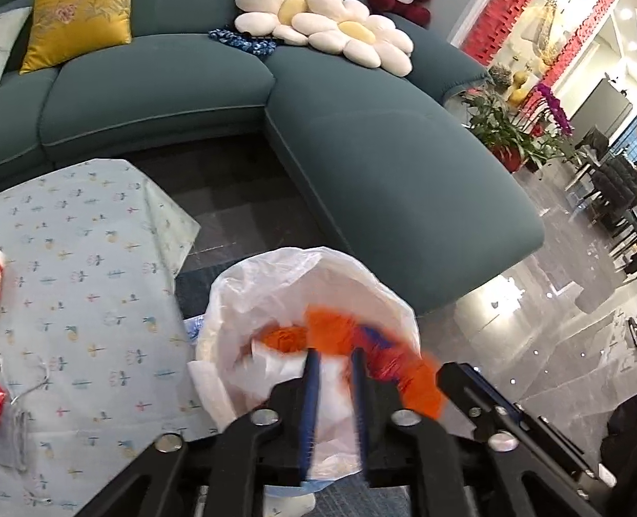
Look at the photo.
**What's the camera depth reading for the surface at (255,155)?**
approximately 118.8 centimetres

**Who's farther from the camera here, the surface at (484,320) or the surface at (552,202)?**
the surface at (552,202)

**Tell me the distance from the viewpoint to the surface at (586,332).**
approximately 136.4 centimetres

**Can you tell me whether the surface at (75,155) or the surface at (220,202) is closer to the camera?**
the surface at (75,155)

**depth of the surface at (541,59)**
approximately 157.9 centimetres

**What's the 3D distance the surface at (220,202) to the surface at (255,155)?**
approximately 29.7 centimetres

